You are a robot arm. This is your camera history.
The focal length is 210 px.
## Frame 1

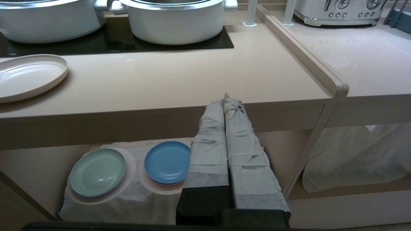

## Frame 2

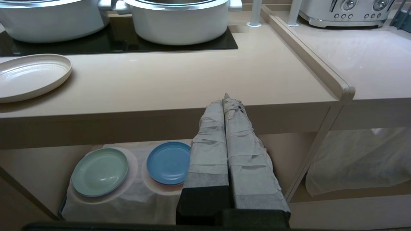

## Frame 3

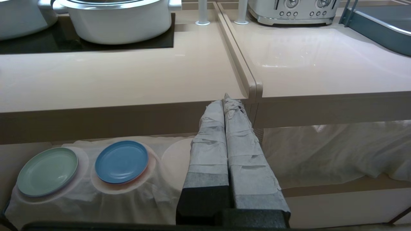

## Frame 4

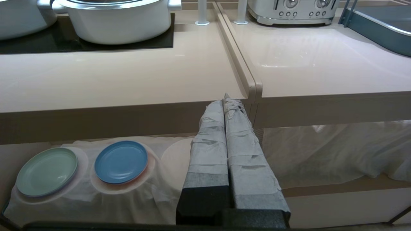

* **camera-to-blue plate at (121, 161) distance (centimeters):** 82
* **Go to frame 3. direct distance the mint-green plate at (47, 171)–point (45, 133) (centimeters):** 45
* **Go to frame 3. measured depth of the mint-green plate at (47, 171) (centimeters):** 79
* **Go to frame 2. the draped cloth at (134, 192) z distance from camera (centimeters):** 74
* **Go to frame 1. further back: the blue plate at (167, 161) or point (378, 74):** blue plate at (167, 161)
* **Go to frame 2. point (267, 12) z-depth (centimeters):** 83
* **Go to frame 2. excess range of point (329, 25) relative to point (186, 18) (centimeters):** 19
